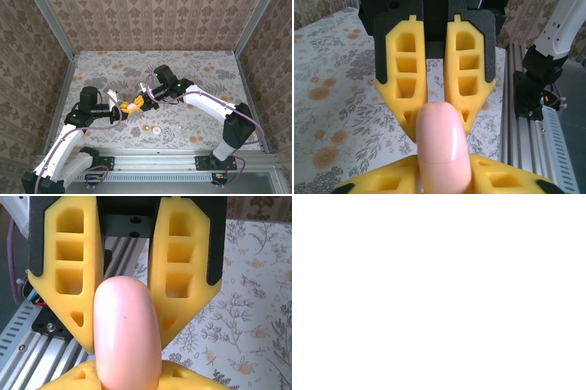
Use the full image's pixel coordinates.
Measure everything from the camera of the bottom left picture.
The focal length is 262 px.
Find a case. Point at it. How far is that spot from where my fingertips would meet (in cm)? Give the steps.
Where the fingertips would meet: at (128, 377), depth ≈ 9.3 cm
Case: at (126, 331), depth ≈ 7.8 cm
Ahead = object depth - fingertip depth = 7.8 - 9.3 = -1.5 cm
Right of the fingertips ≈ -0.1 cm
Down from the fingertips ≈ -2.0 cm
Total distance = √(ahead² + right² + down²) = √((-1.5)² + (-0.1)² + (-2.0)²) = 2.5 cm
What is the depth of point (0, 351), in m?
0.39
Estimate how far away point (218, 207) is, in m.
0.10
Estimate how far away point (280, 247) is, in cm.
46.6
